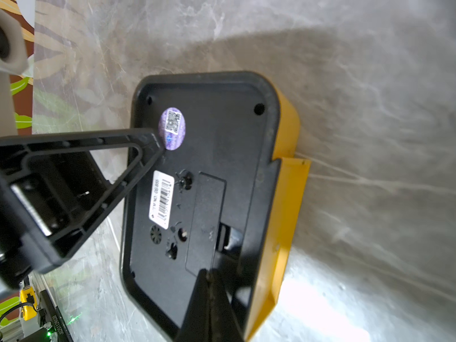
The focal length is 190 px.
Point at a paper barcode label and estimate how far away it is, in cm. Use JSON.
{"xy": [163, 181], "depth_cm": 12.0}
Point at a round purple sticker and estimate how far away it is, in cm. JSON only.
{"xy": [172, 120], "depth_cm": 11.3}
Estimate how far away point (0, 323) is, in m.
0.515
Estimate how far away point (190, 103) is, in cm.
10.4
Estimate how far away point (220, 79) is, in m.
0.090
